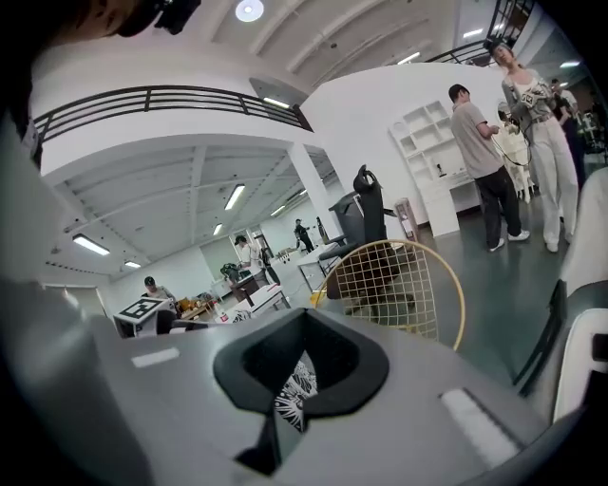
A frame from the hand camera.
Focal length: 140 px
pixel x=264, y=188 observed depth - 3.86 meters
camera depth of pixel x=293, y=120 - 2.65 meters
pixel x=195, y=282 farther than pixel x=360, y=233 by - 2.88 meters
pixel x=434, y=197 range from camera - 1.49 meters
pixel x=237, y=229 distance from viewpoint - 5.26 meters
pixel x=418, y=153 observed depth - 1.62 meters
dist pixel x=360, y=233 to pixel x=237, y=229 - 4.98 meters
